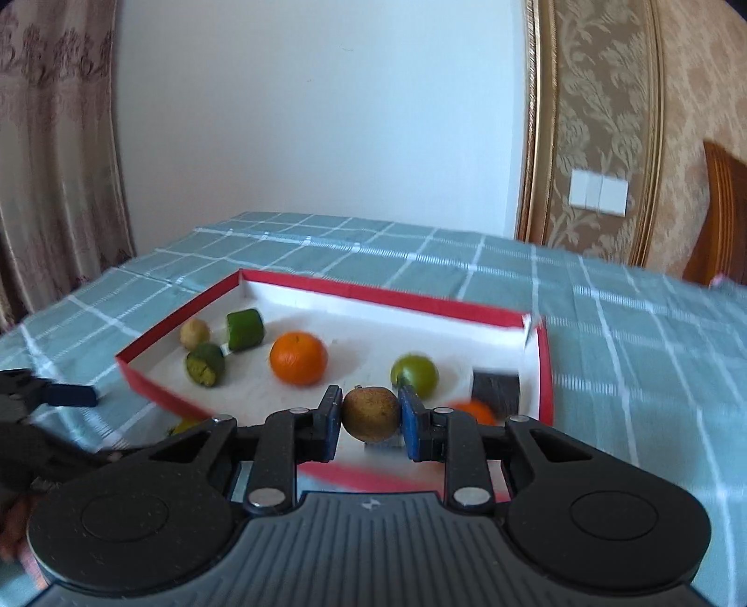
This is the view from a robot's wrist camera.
[request] Copying the photo's arrangement of the green round fruit at (416,370) and the orange at (297,355) onto a shelf, which side would the green round fruit at (416,370) occupy, right or left? Format: JSON
[reply] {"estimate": "right"}
[request] If the green round fruit at (416,370) were nudged slightly to the left in the image, would the gap between it and the orange at (297,355) in the photo shrink? Format: JSON
[reply] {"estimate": "yes"}
